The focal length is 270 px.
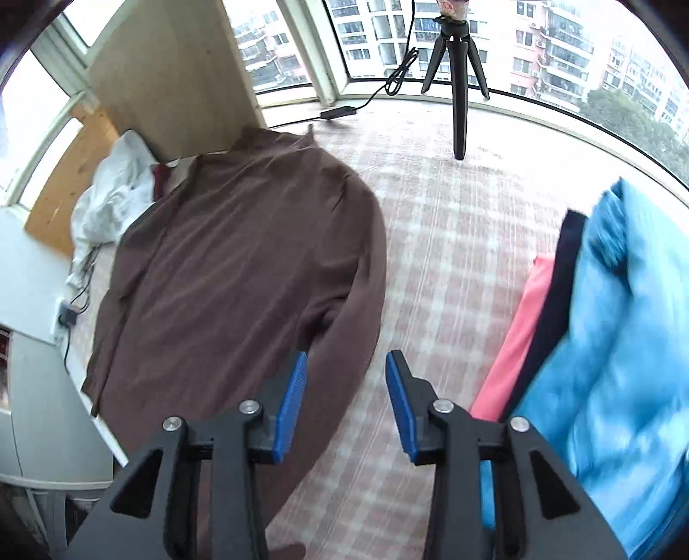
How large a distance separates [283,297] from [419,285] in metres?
0.13

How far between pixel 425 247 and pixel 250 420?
0.21m

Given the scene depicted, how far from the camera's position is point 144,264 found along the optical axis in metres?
0.35

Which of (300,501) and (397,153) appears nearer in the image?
(300,501)

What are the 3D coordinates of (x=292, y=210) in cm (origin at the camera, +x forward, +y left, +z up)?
(29.3, 6.1, 8.9)

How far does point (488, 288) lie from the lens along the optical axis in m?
0.21

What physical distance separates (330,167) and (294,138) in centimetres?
9.9

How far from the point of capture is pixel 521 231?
22.2cm

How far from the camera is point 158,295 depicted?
0.33 meters

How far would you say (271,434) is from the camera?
66 millimetres

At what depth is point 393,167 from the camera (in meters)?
0.28

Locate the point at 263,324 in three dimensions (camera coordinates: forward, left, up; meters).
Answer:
(0.266, 0.086, -0.038)

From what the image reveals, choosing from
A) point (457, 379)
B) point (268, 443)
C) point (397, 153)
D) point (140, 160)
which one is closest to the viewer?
point (268, 443)

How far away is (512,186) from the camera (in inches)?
9.39

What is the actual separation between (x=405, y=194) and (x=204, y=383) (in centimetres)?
31.5

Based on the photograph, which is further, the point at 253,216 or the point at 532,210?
the point at 253,216

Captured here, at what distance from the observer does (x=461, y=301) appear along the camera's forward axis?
0.22 metres

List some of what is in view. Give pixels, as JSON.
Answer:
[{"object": "black tripod", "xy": [457, 65]}, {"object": "sleeve", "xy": [603, 345]}, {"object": "white crumpled cloth", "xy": [108, 203]}]
